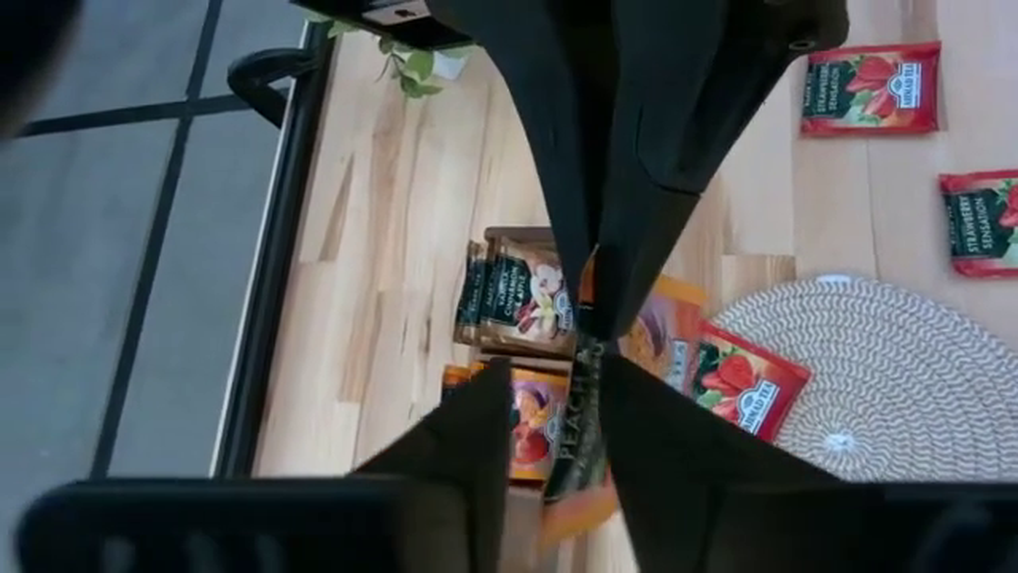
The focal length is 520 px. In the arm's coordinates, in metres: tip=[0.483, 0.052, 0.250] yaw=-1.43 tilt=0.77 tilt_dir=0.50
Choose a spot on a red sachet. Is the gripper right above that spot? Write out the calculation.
Red sachet: at (870, 85)
Spot straight below the gripper: (562, 383)
Offset right in the picture ≈ 0.160 m
Offset up in the picture ≈ 0.223 m
Picture right, in the arm's axes = (cos(yaw), sin(yaw)) = (cos(-1.43), sin(-1.43)) = (0.140, -0.990)
Picture up, in the arm's axes = (-sin(yaw), cos(yaw)) = (0.990, 0.140)
Move = offset right * picture right + offset up * picture up = 0.160 * (0.140, -0.990) + 0.223 * (0.990, 0.140) = (0.243, -0.127) m
Target = tip + move = (0.483, 0.052) + (0.243, -0.127) = (0.726, -0.075) m
Distance to move = sqrt(0.243^2 + (-0.127)^2) = 0.274 m
Lined up (within 0.02 m)? 0.274 >= 0.02, so no
